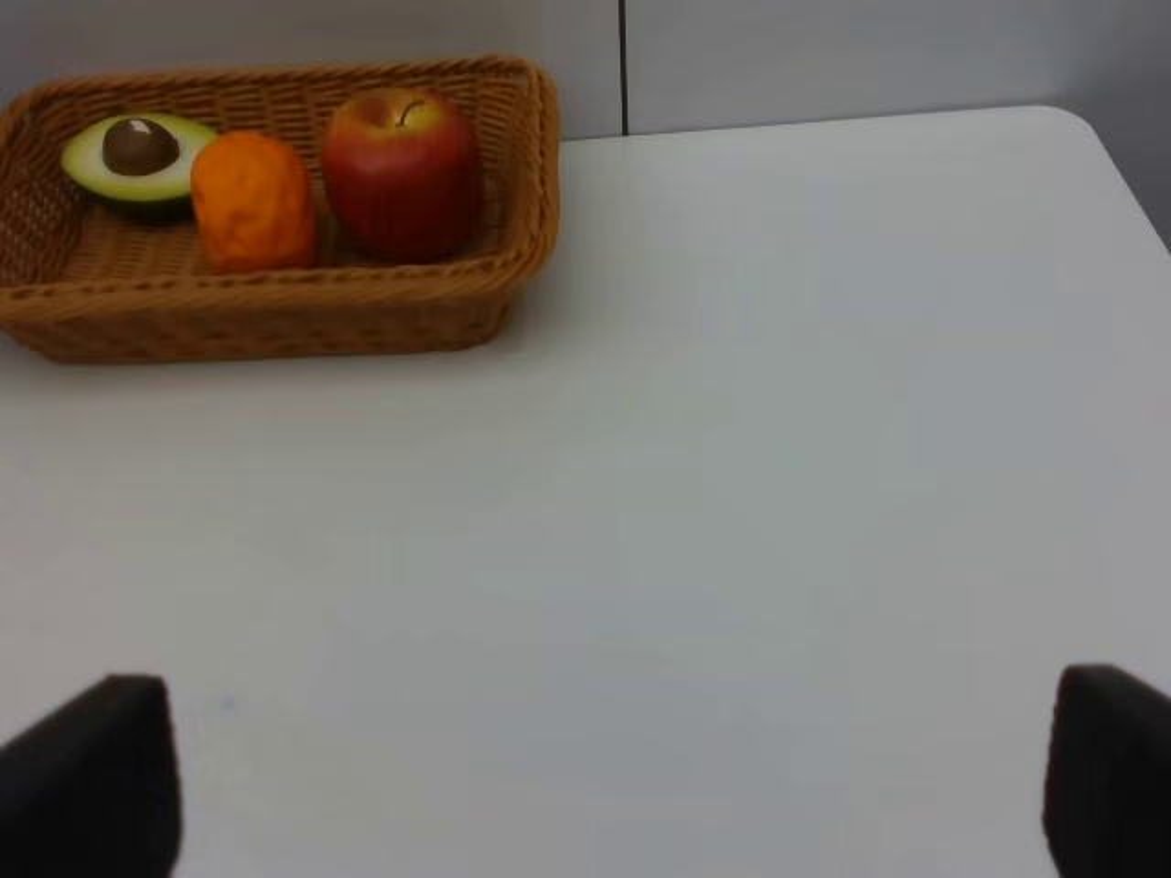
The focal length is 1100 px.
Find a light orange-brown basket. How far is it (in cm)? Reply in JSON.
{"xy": [99, 288], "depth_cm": 49.7}
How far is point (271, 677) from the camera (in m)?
0.428
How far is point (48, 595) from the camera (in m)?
0.462
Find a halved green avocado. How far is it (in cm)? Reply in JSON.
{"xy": [152, 147], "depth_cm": 58.5}
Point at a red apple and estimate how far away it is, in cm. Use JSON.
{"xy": [399, 150], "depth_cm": 53.1}
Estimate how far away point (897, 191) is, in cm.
62.5
